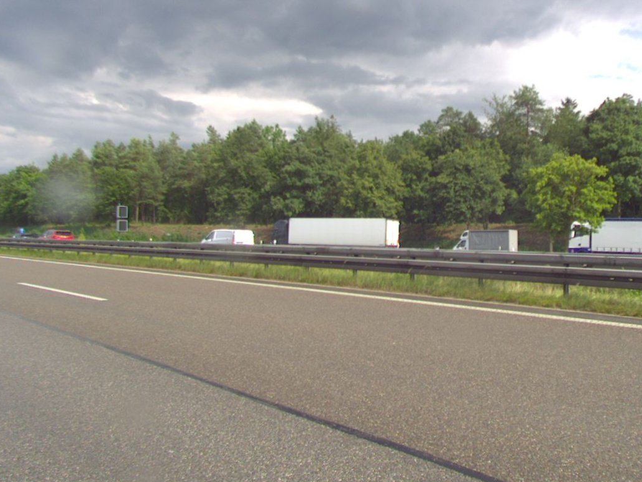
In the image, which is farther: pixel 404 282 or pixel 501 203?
pixel 501 203

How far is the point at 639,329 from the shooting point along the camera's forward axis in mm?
8339

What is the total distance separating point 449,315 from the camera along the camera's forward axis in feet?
33.1

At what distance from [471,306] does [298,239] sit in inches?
2418

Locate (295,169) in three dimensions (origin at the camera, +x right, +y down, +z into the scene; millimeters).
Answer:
(-3029, -8819, 79213)

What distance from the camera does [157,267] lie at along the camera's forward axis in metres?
23.4

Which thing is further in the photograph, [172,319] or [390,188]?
[390,188]

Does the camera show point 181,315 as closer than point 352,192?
Yes

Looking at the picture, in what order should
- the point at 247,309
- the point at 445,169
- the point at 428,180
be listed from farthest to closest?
the point at 428,180, the point at 445,169, the point at 247,309

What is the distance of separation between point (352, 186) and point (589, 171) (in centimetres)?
3716

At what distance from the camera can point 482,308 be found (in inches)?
463

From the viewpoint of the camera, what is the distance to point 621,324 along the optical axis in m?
8.72

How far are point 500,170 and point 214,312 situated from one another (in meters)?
66.5

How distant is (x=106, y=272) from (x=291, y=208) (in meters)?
54.3

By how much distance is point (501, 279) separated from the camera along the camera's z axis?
11.8m

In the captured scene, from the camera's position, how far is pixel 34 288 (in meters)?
17.3

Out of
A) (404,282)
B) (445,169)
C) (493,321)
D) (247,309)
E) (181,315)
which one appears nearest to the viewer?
(493,321)

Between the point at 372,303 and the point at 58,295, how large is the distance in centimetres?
755

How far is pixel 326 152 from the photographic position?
263 ft

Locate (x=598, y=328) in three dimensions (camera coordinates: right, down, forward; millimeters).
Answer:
(3937, 1210, 8390)

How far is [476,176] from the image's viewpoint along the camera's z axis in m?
67.6

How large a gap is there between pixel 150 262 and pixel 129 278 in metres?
4.63

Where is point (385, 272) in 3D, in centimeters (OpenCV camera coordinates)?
(151, 72, 1436)
